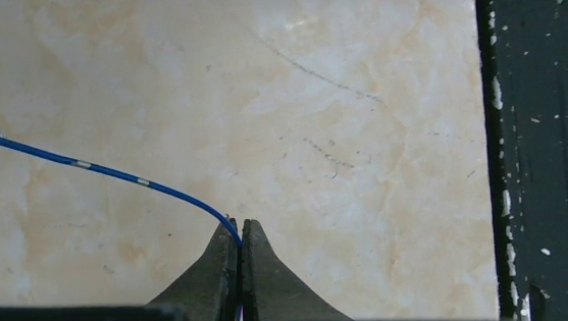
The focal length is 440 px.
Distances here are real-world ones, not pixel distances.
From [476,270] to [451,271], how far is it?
0.016m

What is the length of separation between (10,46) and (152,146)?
0.284ft

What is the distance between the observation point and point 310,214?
246mm

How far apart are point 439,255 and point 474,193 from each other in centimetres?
4.2

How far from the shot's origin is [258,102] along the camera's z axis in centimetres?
23.9

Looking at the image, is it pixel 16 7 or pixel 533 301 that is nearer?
pixel 16 7

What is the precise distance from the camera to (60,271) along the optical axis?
0.216 meters

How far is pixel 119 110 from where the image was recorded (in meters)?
0.223

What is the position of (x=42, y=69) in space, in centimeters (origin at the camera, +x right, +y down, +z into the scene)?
(-12.3, -4.6, 21.4)

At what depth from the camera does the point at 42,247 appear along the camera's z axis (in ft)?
0.703

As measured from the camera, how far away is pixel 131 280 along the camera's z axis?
22.4 cm

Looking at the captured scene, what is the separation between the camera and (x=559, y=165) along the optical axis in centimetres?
27.7

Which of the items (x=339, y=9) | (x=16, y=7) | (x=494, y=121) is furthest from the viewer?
(x=494, y=121)

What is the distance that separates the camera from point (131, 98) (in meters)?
0.224

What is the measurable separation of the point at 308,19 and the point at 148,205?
0.434 feet

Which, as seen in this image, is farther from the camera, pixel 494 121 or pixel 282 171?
pixel 494 121

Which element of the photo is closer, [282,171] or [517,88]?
[282,171]

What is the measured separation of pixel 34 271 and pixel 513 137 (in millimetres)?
277

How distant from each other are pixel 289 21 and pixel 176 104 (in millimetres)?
76

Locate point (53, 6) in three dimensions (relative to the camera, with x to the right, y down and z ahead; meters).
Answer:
(-0.118, -0.079, 0.215)

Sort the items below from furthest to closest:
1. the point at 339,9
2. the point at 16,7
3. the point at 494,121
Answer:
the point at 494,121 → the point at 339,9 → the point at 16,7

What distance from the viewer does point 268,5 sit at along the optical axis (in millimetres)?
240

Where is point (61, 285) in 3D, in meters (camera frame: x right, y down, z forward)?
(-0.116, 0.065, 0.216)
